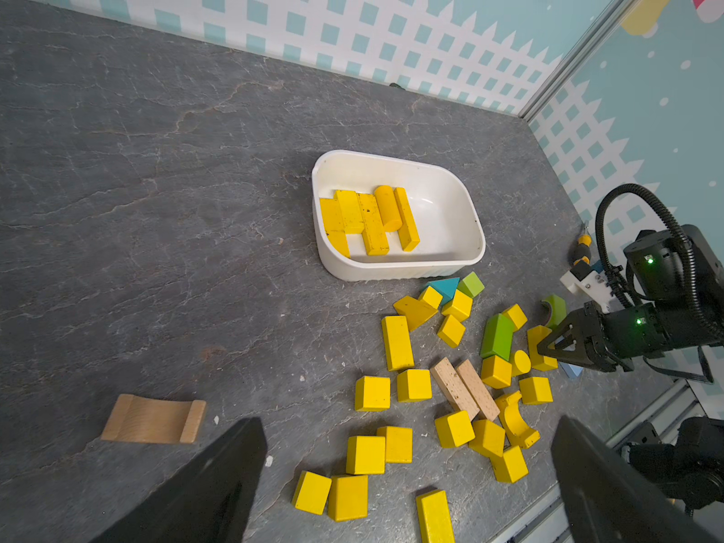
Move the green block seen at 500,326, not the camera: which way, horizontally, gets it centred in the image?
Left.
If you start at the yellow bar seen at 409,237 and move toward the yellow cube seen at 400,436 in the picture, do you go down or up?
Down.
is the robot's hand on the left or right of the white tub seen at 452,245 in this shot?
Left.
Imagine the robot picked up the yellow cube seen at 400,436 and placed it at the white tub seen at 452,245. Would it have moved the object closer to the camera or farther from the camera?
Farther.
Say whether the yellow cube seen at 400,436 appears up or down from the green block seen at 500,326 in the image.
Down.
To reach the white tub seen at 452,245 in this image, which way should the yellow cube seen at 400,436 go vertically?
Up.
